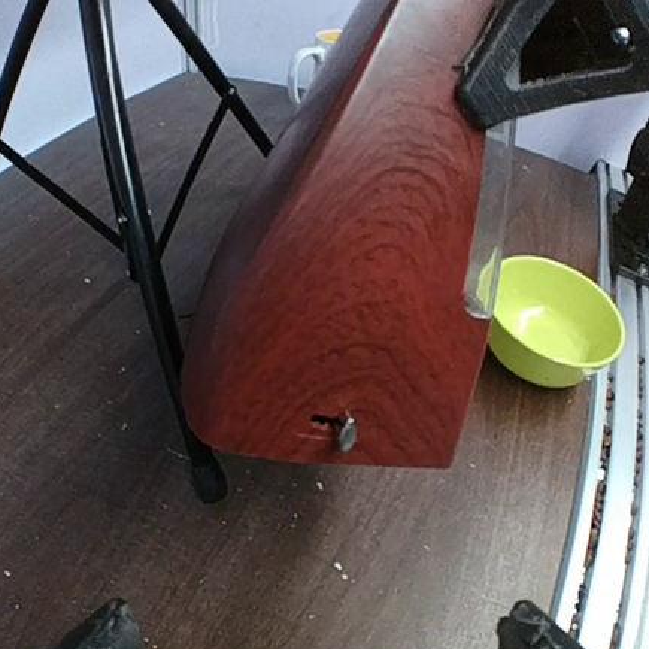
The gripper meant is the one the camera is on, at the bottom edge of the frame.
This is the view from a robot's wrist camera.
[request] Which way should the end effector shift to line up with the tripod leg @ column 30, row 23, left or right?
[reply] left
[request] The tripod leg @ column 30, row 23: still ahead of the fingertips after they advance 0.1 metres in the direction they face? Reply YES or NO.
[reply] YES
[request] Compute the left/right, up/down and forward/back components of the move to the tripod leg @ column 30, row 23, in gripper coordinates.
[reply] 0.176 metres to the left, 0.190 metres up and 0.225 metres forward
